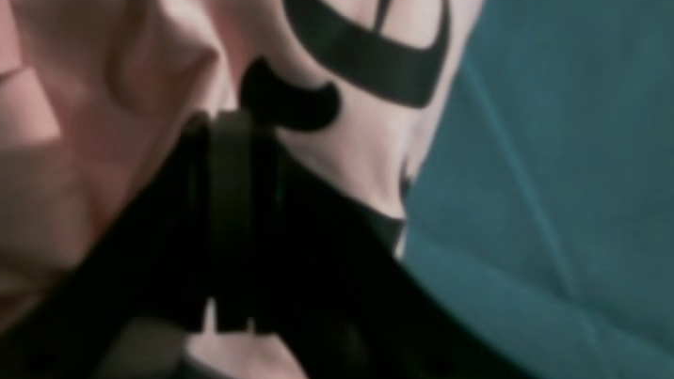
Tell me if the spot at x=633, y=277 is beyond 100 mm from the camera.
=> Yes
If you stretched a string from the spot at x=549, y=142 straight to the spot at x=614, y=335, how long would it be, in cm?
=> approx 7.1 cm
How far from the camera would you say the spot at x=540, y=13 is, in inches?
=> Its depth is about 8.0 in.
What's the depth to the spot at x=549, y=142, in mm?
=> Roughly 201 mm.
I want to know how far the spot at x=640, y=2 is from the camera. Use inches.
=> Looks like 8.5 in.
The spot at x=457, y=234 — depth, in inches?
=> It's roughly 7.5 in from the lens.
